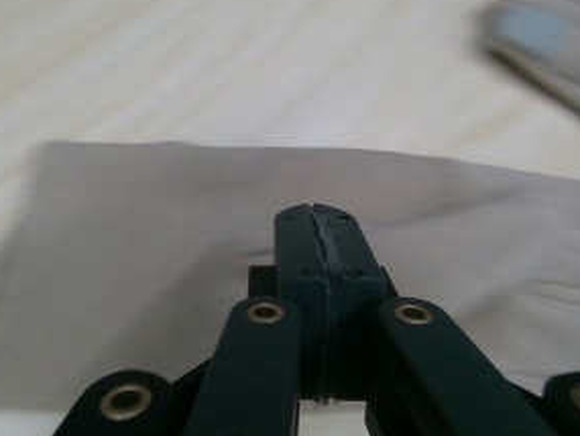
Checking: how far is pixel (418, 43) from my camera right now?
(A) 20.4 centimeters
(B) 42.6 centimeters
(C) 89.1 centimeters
A
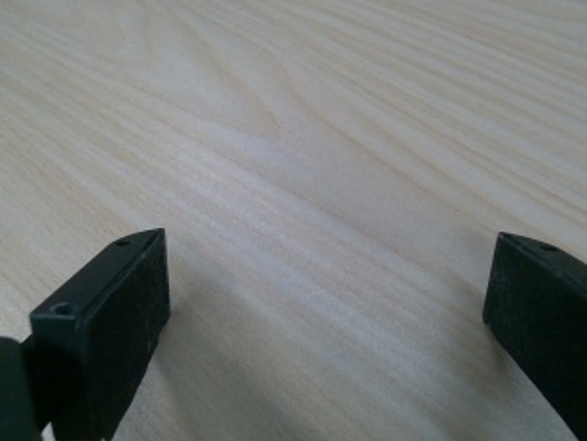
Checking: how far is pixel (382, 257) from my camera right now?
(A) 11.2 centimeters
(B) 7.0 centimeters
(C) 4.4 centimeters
A
